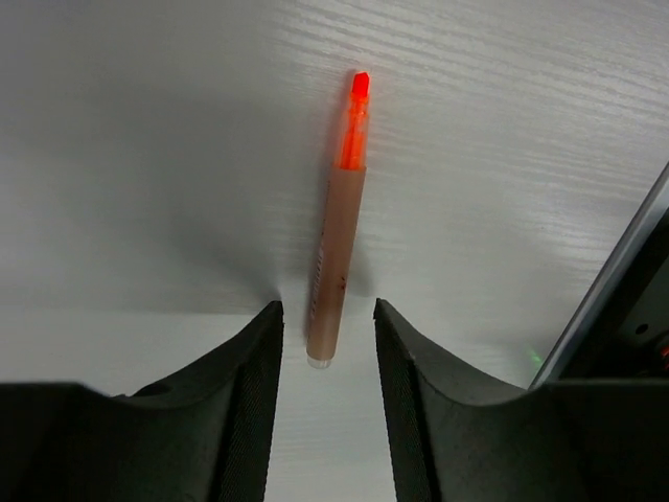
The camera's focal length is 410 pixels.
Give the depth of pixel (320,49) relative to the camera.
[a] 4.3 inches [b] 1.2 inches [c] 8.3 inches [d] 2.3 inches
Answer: a
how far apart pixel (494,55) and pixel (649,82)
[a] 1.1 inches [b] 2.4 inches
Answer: b
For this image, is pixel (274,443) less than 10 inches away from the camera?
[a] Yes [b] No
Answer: a
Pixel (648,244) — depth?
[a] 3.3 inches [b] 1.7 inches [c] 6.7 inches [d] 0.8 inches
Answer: c
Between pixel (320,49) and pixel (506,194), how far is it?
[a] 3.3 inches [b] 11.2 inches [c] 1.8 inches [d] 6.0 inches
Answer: a
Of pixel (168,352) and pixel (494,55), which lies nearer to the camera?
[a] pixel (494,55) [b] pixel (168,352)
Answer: a
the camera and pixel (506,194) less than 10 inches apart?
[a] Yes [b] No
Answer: a
